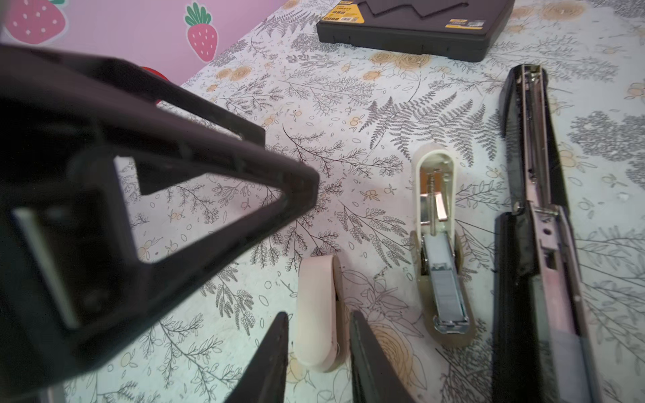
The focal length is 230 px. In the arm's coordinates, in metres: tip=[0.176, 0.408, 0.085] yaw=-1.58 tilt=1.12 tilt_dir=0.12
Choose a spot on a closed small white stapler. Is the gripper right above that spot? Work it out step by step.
Closed small white stapler: at (319, 314)
Spot straight below the gripper: (333, 335)
Offset right in the picture ≈ -0.007 m
Offset up in the picture ≈ 0.010 m
Picture right, in the arm's axes = (cos(yaw), sin(yaw)) = (cos(-1.58), sin(-1.58)) = (-0.009, -1.000)
Picture up, in the arm's axes = (-sin(yaw), cos(yaw)) = (1.000, -0.009)
Move = offset right · picture right + offset up · picture up = -0.007 · (-0.009, -1.000) + 0.010 · (1.000, -0.009) = (0.010, 0.007) m
New position = tip + move = (0.176, 0.408) + (0.010, 0.007) = (0.186, 0.415) m
Length of the move = √(0.010² + 0.007²) = 0.012 m
Lined up (within 0.02 m)? 0.012 < 0.02, so yes
